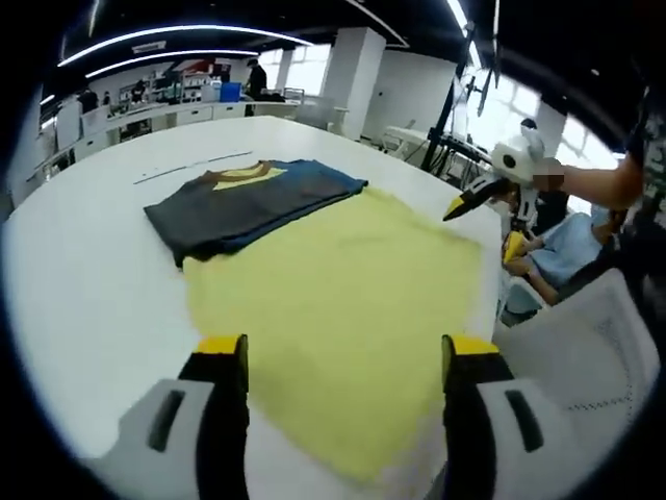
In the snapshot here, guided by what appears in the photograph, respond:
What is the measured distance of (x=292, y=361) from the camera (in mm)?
134

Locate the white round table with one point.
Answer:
(83, 281)

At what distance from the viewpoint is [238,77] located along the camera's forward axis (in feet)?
14.188

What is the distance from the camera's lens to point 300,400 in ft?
0.370

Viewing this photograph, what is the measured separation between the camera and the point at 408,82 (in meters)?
3.748

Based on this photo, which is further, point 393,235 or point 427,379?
point 393,235

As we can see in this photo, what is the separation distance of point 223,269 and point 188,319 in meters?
0.059

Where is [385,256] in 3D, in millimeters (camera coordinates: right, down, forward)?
(49, 13, 251)

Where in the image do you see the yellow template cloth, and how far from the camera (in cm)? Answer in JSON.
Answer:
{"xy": [343, 302], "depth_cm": 18.6}

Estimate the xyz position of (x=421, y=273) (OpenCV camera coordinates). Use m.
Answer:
(0.091, 0.033, 0.242)

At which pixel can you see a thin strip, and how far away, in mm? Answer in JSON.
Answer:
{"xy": [187, 165], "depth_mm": 345}

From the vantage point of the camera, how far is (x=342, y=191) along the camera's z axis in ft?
1.169

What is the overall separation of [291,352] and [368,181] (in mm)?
371

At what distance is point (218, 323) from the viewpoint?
0.456 feet

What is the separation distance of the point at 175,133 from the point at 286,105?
7.824 ft

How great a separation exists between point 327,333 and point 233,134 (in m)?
0.677

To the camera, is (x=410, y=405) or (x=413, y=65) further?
(x=413, y=65)

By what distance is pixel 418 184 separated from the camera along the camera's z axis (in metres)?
0.509

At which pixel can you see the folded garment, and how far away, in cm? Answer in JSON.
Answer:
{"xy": [250, 200], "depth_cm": 27.6}

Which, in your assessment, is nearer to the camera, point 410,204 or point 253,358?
point 253,358

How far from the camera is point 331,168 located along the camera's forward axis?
0.434 m
